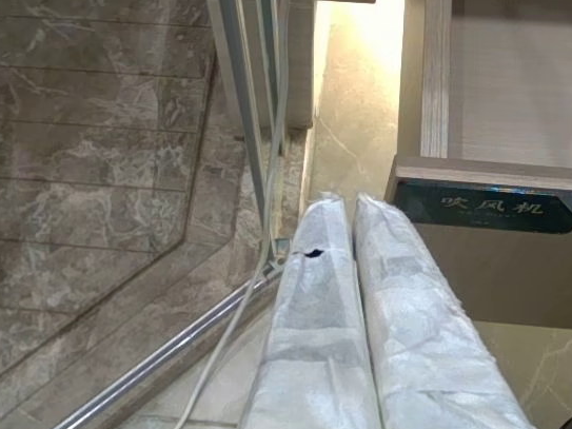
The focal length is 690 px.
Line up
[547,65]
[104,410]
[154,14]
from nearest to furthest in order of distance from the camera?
1. [547,65]
2. [104,410]
3. [154,14]

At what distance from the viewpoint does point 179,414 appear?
0.650 metres

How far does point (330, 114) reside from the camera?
79.0cm

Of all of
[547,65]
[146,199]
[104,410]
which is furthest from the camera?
[146,199]

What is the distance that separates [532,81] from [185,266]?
371 millimetres

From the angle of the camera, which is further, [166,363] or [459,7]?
[166,363]

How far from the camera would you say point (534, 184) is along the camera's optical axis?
0.305 metres

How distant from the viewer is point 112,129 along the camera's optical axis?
2.510 ft

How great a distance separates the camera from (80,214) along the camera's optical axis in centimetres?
72.2

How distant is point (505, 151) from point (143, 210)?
0.383 meters

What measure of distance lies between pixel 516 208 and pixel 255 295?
1.276ft

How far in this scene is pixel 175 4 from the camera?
833 millimetres

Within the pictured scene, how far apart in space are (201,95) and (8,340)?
33.4 centimetres

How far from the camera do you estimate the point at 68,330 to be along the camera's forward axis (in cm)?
66.8

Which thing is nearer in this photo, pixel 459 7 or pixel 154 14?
pixel 459 7

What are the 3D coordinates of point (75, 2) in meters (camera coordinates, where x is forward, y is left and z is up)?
(0.835, 0.253, 0.253)

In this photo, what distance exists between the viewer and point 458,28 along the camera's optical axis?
54.0 centimetres

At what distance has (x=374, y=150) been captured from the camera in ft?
2.538

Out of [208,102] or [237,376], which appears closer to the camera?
[237,376]

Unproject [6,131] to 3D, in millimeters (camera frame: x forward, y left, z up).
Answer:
(763, 309, 91)

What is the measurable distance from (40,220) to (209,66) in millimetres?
237

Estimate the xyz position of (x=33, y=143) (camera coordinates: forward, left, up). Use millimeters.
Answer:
(755, 278, 77)

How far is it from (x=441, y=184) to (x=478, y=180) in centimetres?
1.6
